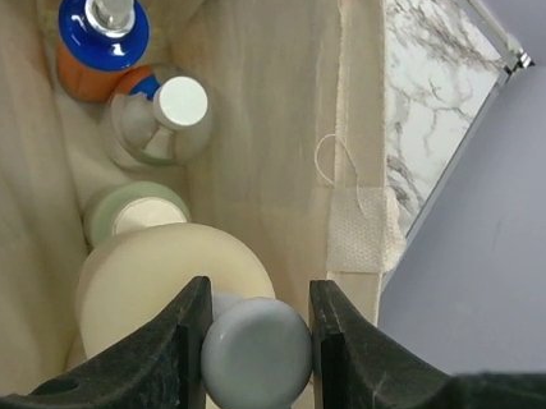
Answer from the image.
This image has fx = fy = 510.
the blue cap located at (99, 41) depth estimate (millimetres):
311
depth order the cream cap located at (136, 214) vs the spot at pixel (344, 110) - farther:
cream cap located at (136, 214)
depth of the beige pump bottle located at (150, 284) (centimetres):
18
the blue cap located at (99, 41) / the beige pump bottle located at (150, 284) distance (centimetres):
19
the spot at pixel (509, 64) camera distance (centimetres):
67
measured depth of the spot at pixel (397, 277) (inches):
25
